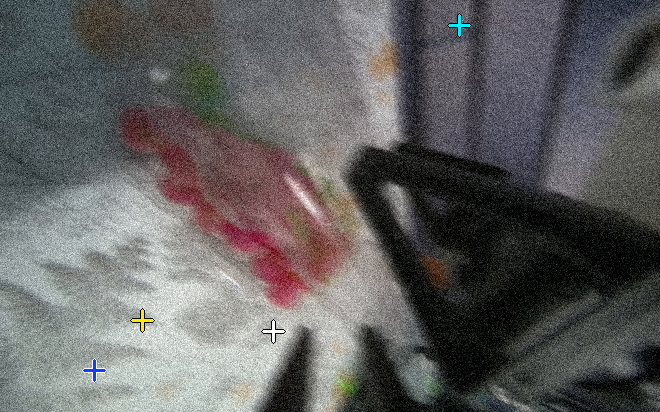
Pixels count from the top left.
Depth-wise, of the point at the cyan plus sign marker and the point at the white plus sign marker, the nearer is the point at the white plus sign marker.
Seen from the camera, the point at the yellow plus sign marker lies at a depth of 135 mm.
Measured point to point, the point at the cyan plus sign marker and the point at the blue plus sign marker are 491 mm apart.
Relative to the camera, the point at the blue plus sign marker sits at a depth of 122 mm.
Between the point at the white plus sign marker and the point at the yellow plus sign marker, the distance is 109 mm.
